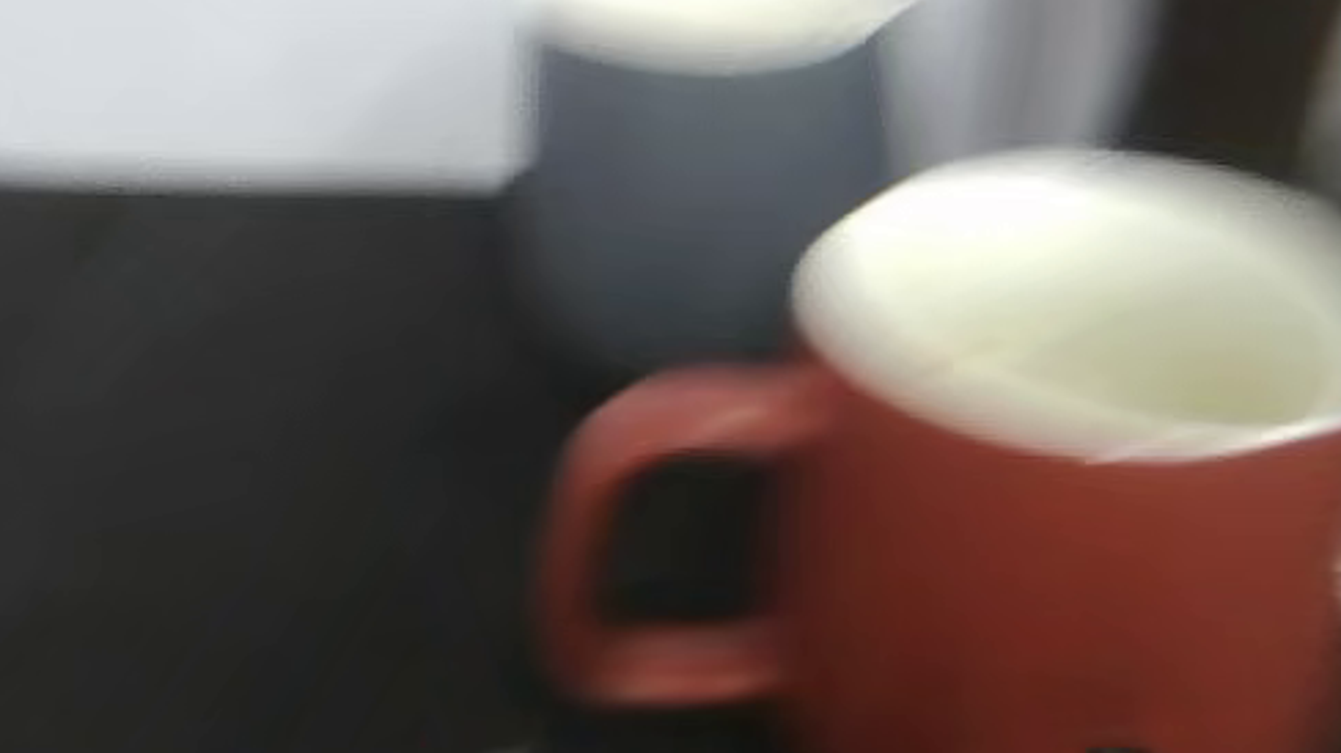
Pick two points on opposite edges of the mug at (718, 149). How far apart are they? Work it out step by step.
Physical span ≈ 7.7 cm
Edges: (535, 140), (891, 159)
Apparent span = sqrt((891 - 535)^2 + (159 - 140)^2) = 357 px
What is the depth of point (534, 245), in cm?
31.3
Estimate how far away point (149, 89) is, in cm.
38.2
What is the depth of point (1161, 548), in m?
0.174
